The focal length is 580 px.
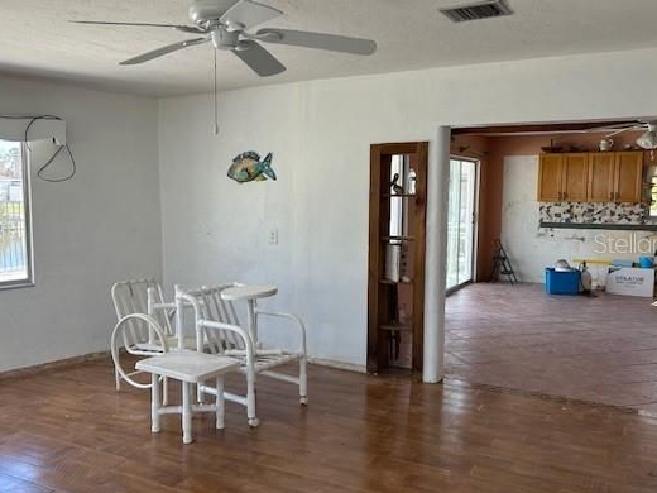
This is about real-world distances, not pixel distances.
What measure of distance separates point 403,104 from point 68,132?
2.87 metres

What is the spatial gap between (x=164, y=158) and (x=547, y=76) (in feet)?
11.7

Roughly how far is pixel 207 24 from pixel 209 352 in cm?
238

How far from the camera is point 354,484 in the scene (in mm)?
2956

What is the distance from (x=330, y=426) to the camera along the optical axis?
3700 mm

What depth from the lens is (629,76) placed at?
3.77m

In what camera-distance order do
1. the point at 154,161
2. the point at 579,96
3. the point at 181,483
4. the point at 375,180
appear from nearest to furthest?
the point at 181,483 < the point at 579,96 < the point at 375,180 < the point at 154,161

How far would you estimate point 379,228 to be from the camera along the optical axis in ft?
15.3

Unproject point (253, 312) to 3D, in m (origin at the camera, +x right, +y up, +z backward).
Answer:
(-0.53, -0.47, -4.09)

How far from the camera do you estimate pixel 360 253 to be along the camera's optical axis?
4.80m

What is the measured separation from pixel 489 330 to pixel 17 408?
457cm

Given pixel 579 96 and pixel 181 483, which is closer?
pixel 181 483

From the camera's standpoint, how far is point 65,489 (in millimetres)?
2860

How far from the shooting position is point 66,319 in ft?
16.5

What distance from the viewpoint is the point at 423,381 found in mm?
4579

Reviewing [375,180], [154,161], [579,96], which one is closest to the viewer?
[579,96]

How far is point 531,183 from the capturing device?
9.65 metres

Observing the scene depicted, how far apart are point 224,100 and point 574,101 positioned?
117 inches

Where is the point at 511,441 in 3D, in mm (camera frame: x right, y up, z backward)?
(1083, -1159, -3503)

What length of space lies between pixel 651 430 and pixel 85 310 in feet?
14.8

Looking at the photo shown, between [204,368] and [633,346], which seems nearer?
[204,368]

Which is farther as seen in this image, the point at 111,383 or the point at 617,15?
the point at 111,383

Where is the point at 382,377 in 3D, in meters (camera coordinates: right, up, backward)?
(0.43, -1.05, -4.69)
